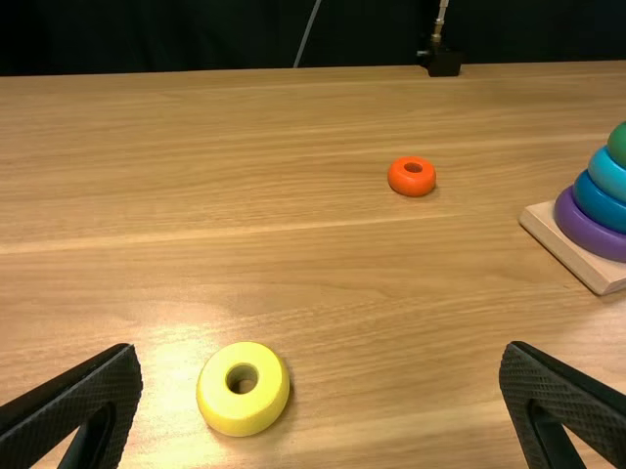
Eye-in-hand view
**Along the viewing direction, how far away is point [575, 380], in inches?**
2.6

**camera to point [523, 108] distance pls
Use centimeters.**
48.9

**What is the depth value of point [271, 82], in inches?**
20.9

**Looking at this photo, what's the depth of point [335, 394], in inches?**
8.3

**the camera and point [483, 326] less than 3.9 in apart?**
No.

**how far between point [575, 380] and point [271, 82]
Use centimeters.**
53.0

